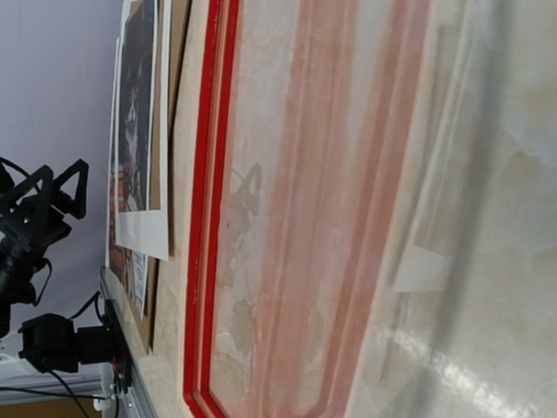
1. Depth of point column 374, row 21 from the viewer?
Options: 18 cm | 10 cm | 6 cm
18 cm
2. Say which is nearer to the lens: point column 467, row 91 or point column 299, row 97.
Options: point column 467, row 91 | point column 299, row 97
point column 467, row 91
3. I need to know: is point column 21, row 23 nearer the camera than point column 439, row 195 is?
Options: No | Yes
No
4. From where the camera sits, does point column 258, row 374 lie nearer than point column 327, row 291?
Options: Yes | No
No
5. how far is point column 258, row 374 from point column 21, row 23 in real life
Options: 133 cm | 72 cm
72 cm
